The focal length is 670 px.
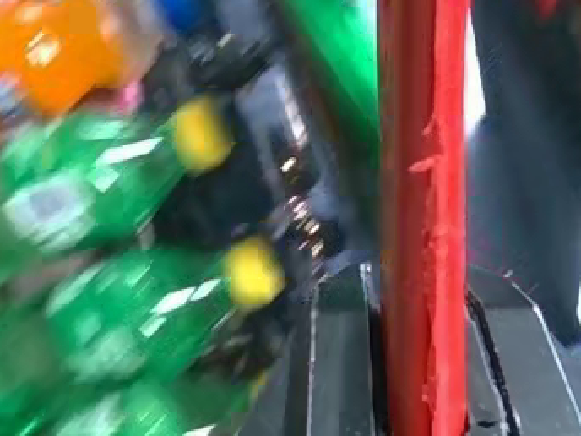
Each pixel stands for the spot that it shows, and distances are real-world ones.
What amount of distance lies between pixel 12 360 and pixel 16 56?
148mm

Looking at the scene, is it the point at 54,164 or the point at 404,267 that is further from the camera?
the point at 54,164

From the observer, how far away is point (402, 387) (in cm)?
6.1

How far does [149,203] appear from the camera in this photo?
0.949 feet

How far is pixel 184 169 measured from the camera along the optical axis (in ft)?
0.96

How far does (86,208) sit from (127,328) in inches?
2.04

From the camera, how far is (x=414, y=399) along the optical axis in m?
0.06

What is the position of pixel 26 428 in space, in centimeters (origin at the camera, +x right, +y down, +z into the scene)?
(-10.5, 8.4, 26.9)

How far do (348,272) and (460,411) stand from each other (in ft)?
0.09

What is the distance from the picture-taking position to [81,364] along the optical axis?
0.870ft

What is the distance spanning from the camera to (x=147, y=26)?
34.6 centimetres

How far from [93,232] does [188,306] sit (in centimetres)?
5.0

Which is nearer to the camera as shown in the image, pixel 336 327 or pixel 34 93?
pixel 336 327

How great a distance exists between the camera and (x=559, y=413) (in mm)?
63

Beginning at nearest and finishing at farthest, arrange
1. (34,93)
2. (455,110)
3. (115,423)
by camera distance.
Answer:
(455,110) → (115,423) → (34,93)

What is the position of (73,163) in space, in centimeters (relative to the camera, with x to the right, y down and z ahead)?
(-8.8, -2.2, 27.5)

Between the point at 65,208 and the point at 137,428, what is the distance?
9.3 centimetres

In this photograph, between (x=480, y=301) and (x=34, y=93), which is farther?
(x=34, y=93)

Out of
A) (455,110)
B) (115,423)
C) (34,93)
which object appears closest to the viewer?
(455,110)

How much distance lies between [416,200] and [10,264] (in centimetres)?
25.4

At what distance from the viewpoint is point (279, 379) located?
0.07 meters

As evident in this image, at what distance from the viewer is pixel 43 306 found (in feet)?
0.90

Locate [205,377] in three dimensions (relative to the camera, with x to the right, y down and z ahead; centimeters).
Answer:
(-3.4, 6.4, 26.9)
